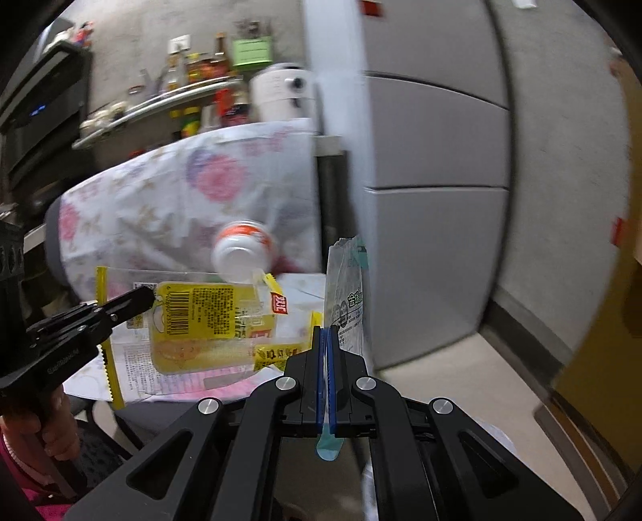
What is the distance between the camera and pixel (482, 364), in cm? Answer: Relative to the camera, pixel (482, 364) sits at a depth of 74.6 cm.
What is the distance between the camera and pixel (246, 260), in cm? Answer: Relative to the camera, pixel (246, 260) sits at a depth of 46.4 cm.
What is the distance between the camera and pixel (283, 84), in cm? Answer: Relative to the camera, pixel (283, 84) sits at a depth of 61.8 cm.
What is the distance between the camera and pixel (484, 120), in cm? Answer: Relative to the camera, pixel (484, 120) sits at a depth of 48.1 cm.
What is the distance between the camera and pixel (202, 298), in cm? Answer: Relative to the camera, pixel (202, 298) sits at a depth of 18.1 cm.
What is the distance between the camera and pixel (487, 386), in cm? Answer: Relative to the camera, pixel (487, 386) sits at a depth of 65.6 cm.
